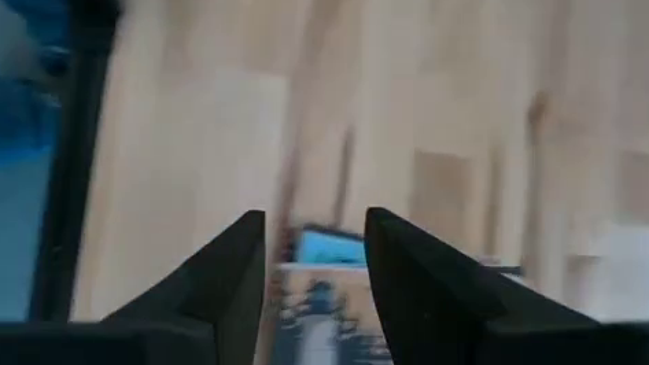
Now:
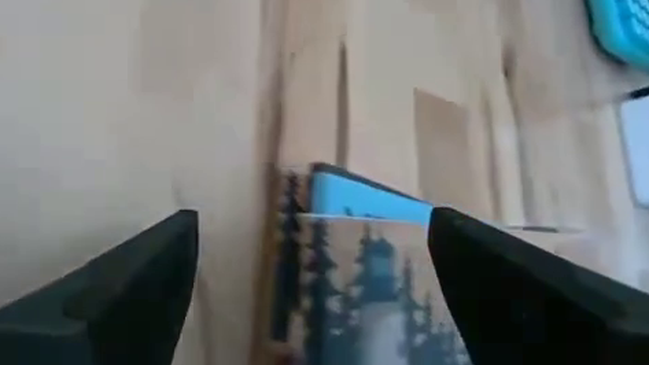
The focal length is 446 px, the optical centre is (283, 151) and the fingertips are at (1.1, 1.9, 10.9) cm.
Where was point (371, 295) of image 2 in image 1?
[312, 310]
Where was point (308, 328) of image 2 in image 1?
[273, 323]
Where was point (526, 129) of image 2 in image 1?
[545, 168]
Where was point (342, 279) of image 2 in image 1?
[295, 300]
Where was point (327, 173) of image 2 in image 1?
[311, 232]
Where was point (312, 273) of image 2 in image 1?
[277, 296]
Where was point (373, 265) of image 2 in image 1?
[318, 294]
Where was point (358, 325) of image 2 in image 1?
[301, 326]
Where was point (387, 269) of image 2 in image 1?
[327, 297]
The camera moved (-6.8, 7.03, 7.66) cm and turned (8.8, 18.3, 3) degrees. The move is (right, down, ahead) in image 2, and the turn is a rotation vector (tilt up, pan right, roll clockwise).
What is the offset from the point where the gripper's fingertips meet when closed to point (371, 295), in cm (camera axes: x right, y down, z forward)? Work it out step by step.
In image 1: (312, 310)
Lens distortion: small
Without the rotation = (312, 310) rotated by (-8.8, -18.3, -3) degrees = (175, 401)
Disparity in x = 175 - 371 = -196 px
Pixels from centre = 175 - 283 = -108 px
Depth = (focal length · move right - pixels from centre · move ahead) / disparity = (446 · (-6.8) - (-108) · 7.66) / (-196) = (-3032.8 - (-827.28)) / (-196) = -2205.52 / (-196) = 11.3 cm
Right of the camera = (x - centre x) · depth / focal length = (371 - 283) · 11.3 / 446 = 2.2 cm
Down from the camera = (y - centre y) · depth / focal length = (295 - 151) · 11.3 / 446 = 3.6 cm
From the fingertips = (right, down, depth) - fingertips = (2.2, 3.6, 11.3) - (1.1, 1.9, 10.9) = (1.1, 1.7, 0.4) cm
Between the fingers? maybe
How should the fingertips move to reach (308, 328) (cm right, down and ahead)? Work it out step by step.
In image 1: (273, 323)
Lens distortion: small
Without the rotation = (273, 323) rotated by (-8.8, -18.3, -3) degrees = (130, 426)
Disparity in x = 130 - 308 = -178 px
Pixels from centre = 130 - 283 = -153 px
Depth = (focal length · move right - pixels from centre · move ahead) / disparity = (446 · (-6.8) - (-153) · 7.66) / (-178) = (-3032.8 - (-1171.98)) / (-178) = -1860.82 / (-178) = 10.5 cm
Right of the camera = (x - centre x) · depth / focal length = (308 - 283) · 10.5 / 446 = 0.6 cm
Down from the camera = (y - centre y) · depth / focal length = (328 - 151) · 10.5 / 446 = 4.2 cm
From the fingertips = (right, down, depth) - fingertips = (0.6, 4.2, 10.5) - (1.1, 1.9, 10.9) = (-0.5, 2.3, -0.4) cm
Between the fingers? no
